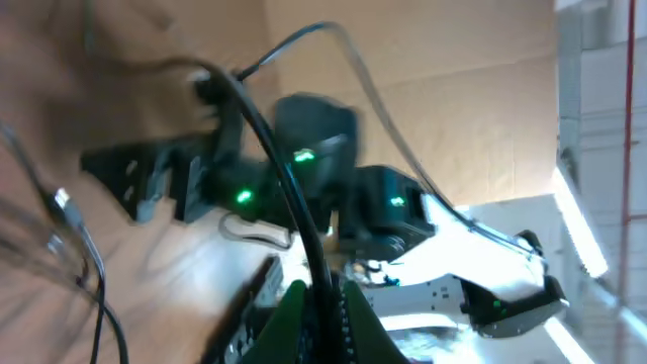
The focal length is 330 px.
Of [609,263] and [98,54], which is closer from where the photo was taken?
[98,54]

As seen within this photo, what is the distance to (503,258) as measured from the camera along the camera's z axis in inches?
13.44

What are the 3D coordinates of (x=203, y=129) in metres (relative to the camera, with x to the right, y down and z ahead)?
(-0.197, -0.085, 0.528)

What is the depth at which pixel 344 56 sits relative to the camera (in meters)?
0.956

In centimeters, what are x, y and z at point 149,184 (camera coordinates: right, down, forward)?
(-13.5, 0.2, 25.0)

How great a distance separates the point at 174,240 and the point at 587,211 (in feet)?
11.583

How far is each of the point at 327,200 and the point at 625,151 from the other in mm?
3485

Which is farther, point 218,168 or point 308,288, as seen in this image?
point 218,168

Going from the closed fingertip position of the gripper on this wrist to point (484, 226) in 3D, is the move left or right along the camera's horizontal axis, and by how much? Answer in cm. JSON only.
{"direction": "right", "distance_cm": 16.7}

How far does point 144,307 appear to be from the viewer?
14.05 inches

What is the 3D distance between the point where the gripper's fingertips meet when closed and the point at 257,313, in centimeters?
49.1

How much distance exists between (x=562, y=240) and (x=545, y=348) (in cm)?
101.1

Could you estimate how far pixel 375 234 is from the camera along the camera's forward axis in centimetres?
27.6

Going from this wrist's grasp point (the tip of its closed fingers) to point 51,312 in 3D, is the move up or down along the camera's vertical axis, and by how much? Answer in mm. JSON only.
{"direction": "down", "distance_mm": 71}

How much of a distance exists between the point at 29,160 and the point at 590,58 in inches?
143.83

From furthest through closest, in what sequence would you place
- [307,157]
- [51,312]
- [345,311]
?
[51,312] → [307,157] → [345,311]

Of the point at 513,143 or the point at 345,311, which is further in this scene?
the point at 513,143

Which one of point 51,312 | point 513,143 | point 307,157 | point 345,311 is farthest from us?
point 513,143

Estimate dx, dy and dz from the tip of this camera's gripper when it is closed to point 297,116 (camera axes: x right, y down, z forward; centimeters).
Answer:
(-1.9, -8.1, 14.1)

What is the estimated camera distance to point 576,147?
2906 millimetres

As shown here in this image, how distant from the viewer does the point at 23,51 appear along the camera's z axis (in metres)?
0.266

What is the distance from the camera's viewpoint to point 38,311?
0.252 metres

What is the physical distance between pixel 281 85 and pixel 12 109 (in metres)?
0.791

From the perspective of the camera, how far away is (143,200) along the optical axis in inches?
9.98

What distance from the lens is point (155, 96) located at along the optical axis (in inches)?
16.55

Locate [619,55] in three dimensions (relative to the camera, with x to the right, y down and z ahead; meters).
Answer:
(2.345, -1.019, 2.600)

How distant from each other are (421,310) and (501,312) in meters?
0.098
